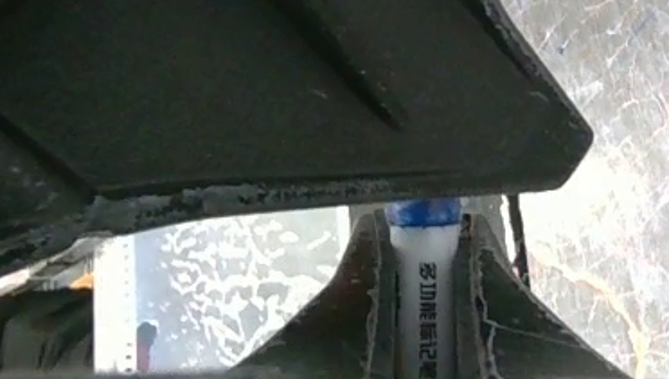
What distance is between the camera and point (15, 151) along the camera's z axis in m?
0.081

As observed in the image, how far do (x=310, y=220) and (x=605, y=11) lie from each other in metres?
0.225

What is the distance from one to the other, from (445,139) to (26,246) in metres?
0.057

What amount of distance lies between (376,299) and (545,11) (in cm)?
23.5

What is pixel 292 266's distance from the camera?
0.467 m

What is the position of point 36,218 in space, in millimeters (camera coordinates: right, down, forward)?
(-29, 3, 81)

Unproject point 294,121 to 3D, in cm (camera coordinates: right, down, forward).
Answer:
(-0.5, -0.9, 10.1)

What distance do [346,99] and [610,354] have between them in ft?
0.683

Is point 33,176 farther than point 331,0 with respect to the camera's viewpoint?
No

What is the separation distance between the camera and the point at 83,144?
0.087m

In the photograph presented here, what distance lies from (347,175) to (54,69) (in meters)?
0.038

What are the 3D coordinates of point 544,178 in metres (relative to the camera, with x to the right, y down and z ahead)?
(0.034, -0.002, 0.121)

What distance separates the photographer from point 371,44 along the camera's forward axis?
105 millimetres

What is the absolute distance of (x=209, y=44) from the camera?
0.313 feet

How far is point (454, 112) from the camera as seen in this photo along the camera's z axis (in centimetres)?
11.2

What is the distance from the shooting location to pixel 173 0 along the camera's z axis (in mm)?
93

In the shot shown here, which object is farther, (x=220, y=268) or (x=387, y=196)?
(x=220, y=268)

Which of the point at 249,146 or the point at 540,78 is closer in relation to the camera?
the point at 249,146

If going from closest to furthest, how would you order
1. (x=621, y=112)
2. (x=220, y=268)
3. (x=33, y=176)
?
(x=33, y=176), (x=621, y=112), (x=220, y=268)

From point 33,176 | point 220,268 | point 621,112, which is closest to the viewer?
point 33,176

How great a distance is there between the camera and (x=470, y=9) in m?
0.113

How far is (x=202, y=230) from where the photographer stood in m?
0.583

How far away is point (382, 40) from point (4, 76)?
4.7 centimetres
